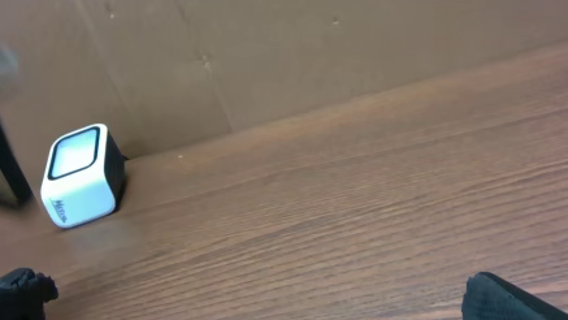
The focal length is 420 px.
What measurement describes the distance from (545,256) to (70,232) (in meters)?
0.515

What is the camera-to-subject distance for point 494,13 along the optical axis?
556mm

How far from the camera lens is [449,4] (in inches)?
21.70

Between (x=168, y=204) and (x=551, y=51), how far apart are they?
52.8cm

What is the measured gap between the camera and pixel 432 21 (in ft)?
1.849

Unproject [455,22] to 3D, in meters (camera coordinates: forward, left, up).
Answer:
(0.564, -0.229, 0.184)

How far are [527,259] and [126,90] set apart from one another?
551mm

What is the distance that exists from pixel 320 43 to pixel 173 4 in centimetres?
21.0

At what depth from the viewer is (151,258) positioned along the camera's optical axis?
17.17 inches

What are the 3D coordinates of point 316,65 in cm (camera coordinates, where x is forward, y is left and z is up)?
(59.9, -4.6, 13.5)

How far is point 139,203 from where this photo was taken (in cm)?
54.6

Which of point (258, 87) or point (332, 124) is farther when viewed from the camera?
point (258, 87)

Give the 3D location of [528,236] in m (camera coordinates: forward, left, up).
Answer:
(0.317, -0.178, -0.055)

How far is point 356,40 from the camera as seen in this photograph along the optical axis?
58.0cm

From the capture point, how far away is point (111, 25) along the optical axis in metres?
0.577

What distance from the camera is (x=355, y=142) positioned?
510mm

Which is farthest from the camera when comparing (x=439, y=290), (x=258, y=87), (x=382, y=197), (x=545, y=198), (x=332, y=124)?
(x=258, y=87)

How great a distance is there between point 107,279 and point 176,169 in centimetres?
20.6

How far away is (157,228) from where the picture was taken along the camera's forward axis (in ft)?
1.582

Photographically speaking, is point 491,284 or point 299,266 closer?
point 491,284

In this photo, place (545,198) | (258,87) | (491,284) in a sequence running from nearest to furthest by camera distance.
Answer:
(491,284)
(545,198)
(258,87)

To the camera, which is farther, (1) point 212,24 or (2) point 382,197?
(1) point 212,24

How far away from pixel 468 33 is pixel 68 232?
59.3cm
